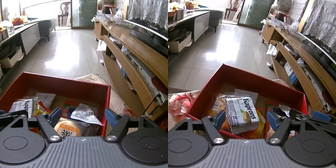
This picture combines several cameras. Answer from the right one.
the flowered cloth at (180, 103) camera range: 20.9 centimeters
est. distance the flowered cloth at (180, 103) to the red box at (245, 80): 20.8 centimeters
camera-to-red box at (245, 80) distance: 28.7 centimeters
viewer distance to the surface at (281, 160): 3.9 centimeters
